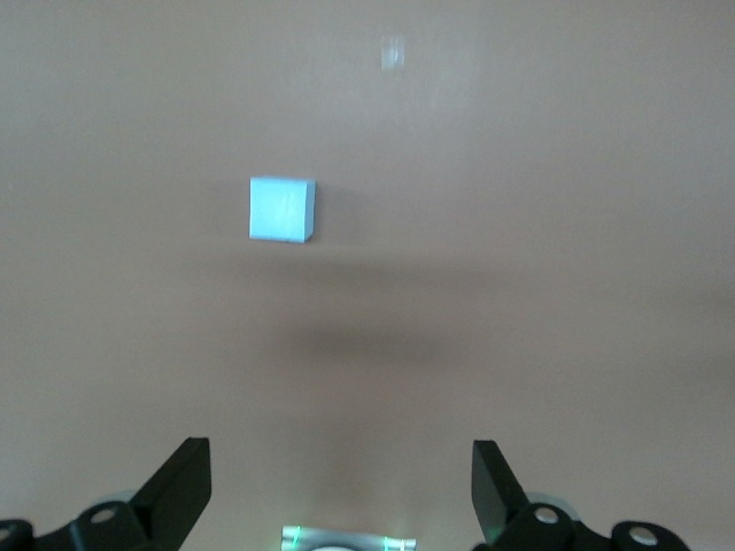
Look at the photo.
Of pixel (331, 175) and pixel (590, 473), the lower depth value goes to pixel (331, 175).
